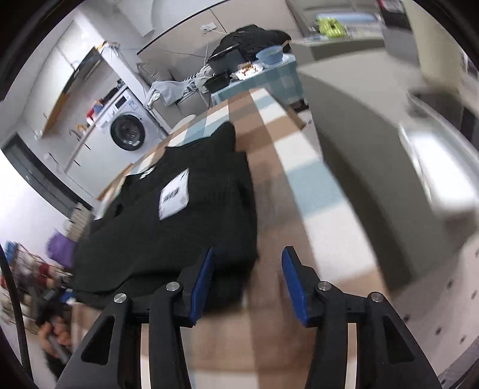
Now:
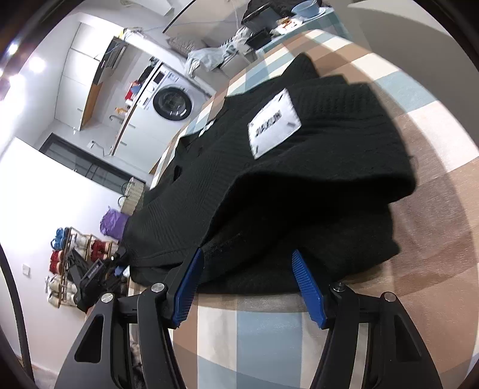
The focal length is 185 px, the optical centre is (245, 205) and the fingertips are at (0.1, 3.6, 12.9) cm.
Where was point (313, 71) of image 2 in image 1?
[231, 144]
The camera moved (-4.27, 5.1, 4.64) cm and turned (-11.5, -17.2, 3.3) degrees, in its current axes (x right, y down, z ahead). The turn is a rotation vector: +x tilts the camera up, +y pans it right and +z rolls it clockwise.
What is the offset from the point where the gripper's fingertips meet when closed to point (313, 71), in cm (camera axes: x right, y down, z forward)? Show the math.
Same point in image 1: (231, 144)
Lens distortion: too large to triangulate
Depth by eye ~ 18.9 cm
Right of the camera ~ 9.2 cm
Down from the camera ~ -18.2 cm
From the fingertips = (right, down, depth) - fingertips = (9.2, -18.2, 18.9) - (0.1, 3.6, 12.9) = (9.1, -21.8, 6.0) cm
Between the fingers? no
